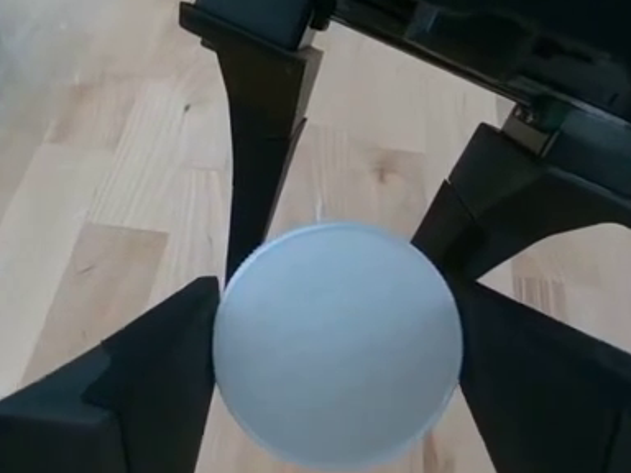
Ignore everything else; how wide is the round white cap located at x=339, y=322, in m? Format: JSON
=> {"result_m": 0.044}
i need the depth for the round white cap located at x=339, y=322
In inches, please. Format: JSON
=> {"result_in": 3.7}
